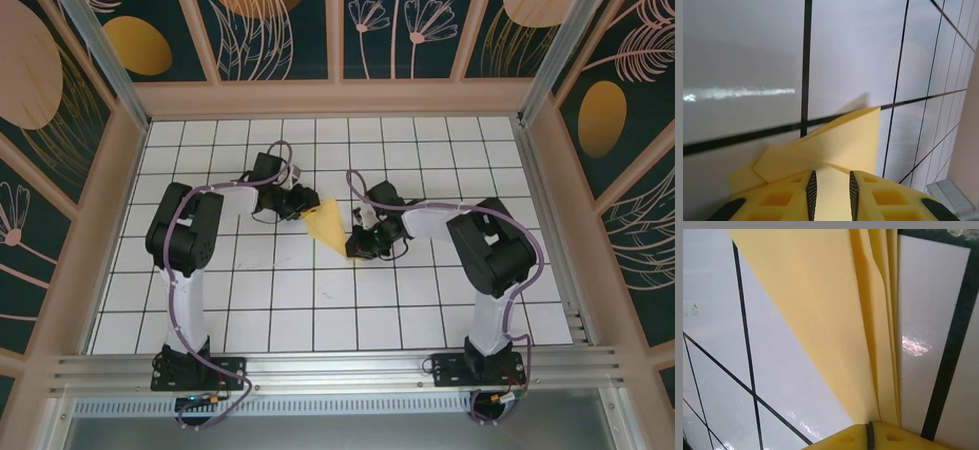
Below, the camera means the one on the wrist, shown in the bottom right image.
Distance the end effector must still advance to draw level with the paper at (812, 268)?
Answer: 1.2 centimetres
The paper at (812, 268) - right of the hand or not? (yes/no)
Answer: no
